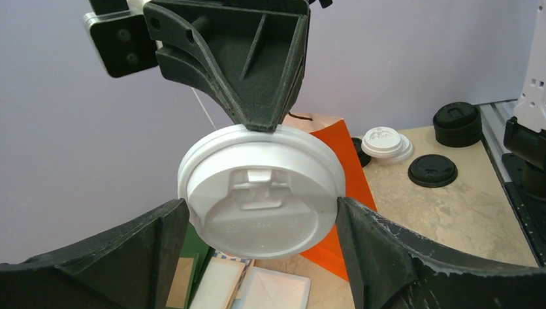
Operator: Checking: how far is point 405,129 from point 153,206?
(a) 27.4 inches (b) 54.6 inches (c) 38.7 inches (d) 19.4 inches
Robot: (a)
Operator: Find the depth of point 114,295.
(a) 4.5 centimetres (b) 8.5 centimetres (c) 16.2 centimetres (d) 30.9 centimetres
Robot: (b)
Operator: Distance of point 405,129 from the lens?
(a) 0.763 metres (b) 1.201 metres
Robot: (a)
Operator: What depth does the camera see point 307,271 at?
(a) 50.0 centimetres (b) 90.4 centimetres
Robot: (a)
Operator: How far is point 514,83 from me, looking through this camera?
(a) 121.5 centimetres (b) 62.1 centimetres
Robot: (b)
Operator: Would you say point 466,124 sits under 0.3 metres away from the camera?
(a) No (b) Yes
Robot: (a)
